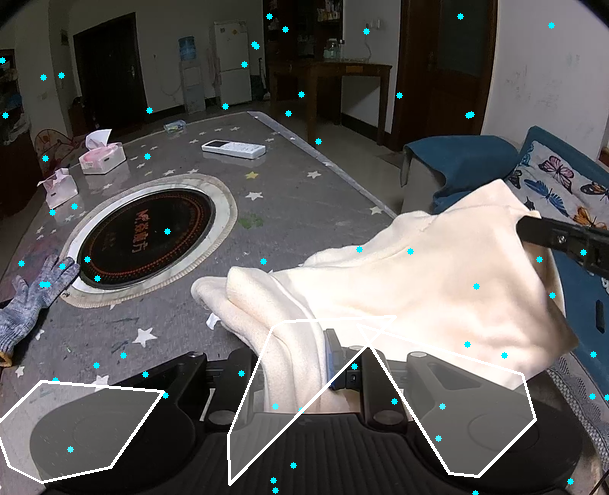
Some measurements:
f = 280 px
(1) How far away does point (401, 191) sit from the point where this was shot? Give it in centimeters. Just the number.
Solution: 177.7
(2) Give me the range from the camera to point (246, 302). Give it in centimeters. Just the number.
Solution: 13.2
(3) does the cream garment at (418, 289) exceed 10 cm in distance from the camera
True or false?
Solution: True
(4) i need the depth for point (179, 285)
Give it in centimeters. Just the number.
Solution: 29.2
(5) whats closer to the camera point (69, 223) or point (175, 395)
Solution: point (175, 395)
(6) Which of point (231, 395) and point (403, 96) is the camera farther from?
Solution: point (403, 96)
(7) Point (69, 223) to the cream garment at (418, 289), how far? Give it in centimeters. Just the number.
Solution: 59.5
